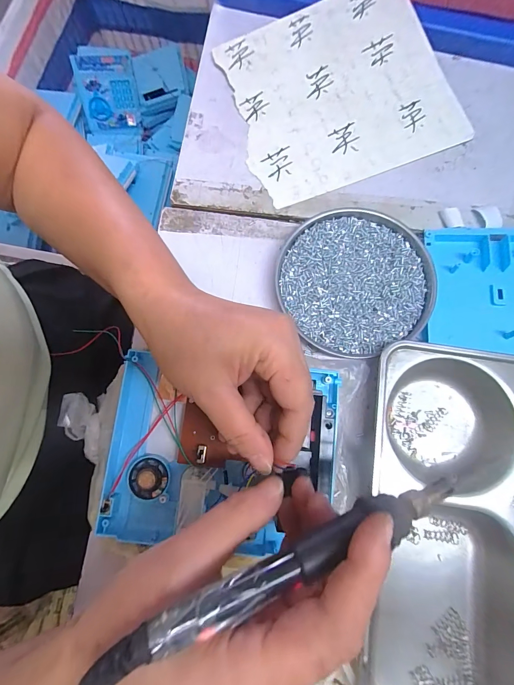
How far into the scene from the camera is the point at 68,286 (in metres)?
0.383

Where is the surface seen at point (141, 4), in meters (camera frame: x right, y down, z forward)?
(-0.303, -0.890, 0.867)

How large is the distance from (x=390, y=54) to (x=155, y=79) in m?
0.713

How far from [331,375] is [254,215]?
0.592ft

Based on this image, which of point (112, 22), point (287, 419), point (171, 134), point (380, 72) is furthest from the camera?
point (112, 22)

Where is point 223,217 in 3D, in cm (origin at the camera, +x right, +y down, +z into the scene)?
(-3.4, -12.6, 33.1)

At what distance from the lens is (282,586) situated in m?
0.132

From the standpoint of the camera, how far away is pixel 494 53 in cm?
35.5

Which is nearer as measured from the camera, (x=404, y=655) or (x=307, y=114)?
(x=404, y=655)

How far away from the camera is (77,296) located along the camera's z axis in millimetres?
370

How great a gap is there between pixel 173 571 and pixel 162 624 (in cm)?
2.0

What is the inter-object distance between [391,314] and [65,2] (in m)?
1.207

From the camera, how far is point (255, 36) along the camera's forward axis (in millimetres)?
361

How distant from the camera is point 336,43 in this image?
0.353 m

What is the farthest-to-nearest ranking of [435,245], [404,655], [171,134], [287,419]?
[171,134]
[435,245]
[404,655]
[287,419]

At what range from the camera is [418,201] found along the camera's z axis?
1.062 feet

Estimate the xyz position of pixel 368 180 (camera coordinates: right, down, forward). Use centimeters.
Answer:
(11.1, -16.1, 32.7)

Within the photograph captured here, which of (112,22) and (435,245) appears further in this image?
(112,22)

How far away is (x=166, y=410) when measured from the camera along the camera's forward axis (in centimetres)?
25.2

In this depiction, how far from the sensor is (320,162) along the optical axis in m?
0.333

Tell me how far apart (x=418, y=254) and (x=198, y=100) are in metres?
0.283

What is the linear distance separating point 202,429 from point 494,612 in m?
0.277

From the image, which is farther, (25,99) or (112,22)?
(112,22)
